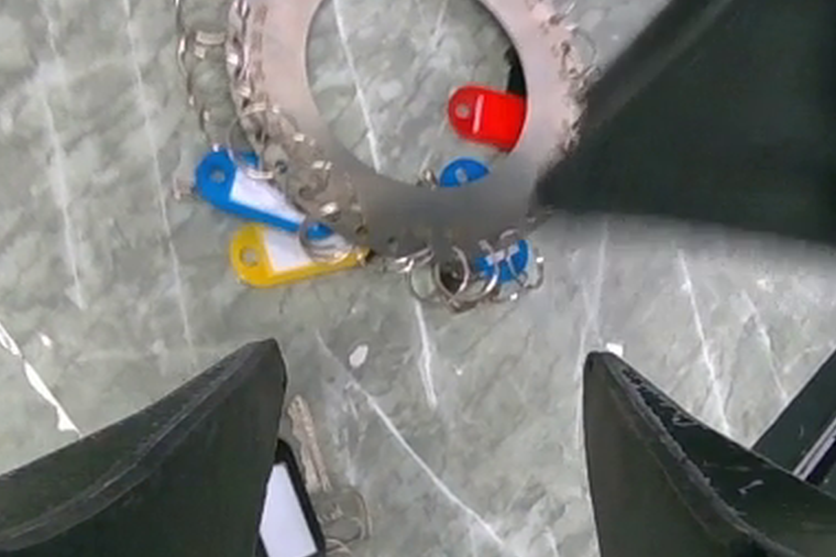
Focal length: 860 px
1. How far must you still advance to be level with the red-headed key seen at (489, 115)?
Around 17.3 cm forward.
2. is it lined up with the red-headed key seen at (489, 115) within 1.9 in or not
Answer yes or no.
No
